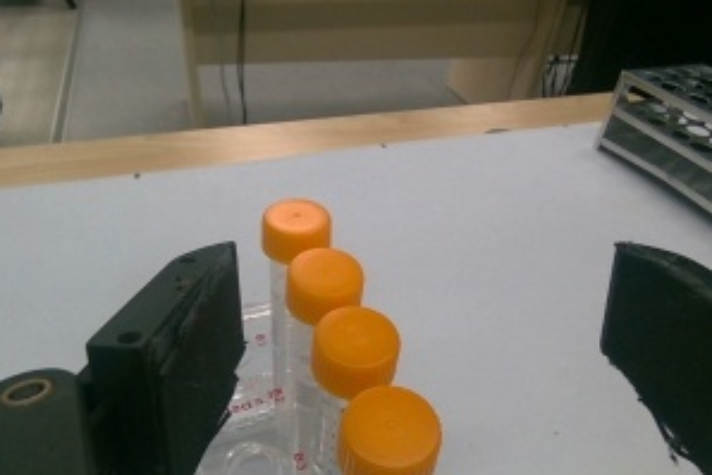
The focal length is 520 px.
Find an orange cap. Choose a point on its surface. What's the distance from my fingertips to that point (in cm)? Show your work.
Where the fingertips would meet: at (416, 276), depth ≈ 11.2 cm
Orange cap: at (390, 428), depth ≈ 10.4 cm
Ahead = object depth - fingertip depth = 10.4 - 11.2 = -0.8 cm
Right of the fingertips ≈ -0.6 cm
Down from the fingertips ≈ 3.0 cm
Distance = √(ahead² + right² + down²) = √((-0.8)² + (-0.6)² + 3.0²) = 3.2 cm
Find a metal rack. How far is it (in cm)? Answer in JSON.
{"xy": [691, 149], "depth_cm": 40.0}
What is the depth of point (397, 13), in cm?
150.1
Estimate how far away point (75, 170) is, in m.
0.41
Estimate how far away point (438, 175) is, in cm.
41.9
